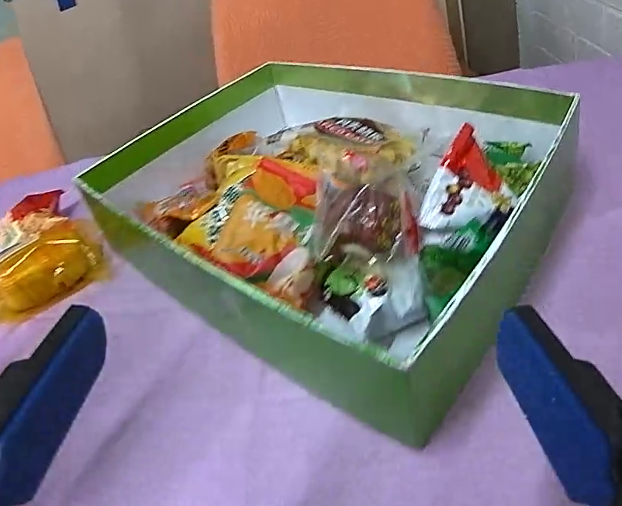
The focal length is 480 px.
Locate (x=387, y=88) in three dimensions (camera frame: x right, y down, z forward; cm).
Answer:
(5.7, -12.0, 33.4)

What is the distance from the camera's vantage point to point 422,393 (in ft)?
0.526

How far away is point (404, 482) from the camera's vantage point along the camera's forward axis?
7.05 inches

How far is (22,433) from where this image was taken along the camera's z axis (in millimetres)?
70

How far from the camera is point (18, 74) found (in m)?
0.798

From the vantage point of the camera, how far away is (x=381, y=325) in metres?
0.214

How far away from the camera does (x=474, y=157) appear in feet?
0.778

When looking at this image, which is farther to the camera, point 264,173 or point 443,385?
point 264,173

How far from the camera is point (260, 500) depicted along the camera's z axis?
0.185 metres

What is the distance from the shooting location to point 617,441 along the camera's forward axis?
0.064 meters

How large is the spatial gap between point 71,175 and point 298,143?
314mm

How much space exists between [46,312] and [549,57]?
957mm

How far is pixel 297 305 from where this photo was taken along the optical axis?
216 millimetres

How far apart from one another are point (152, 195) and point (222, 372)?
17.9 cm

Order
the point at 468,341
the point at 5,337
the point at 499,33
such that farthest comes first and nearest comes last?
the point at 499,33, the point at 5,337, the point at 468,341

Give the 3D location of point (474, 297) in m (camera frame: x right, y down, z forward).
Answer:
(0.060, 0.018, 0.169)

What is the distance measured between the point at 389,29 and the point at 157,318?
554 millimetres

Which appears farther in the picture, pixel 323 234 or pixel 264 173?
pixel 264 173

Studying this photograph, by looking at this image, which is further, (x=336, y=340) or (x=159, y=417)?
(x=159, y=417)

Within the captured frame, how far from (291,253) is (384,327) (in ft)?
0.180

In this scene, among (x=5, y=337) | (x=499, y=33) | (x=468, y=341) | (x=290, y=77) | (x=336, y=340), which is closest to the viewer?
(x=336, y=340)

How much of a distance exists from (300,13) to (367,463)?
63.2 cm

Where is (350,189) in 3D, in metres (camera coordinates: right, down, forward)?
(0.018, -0.029, 0.218)
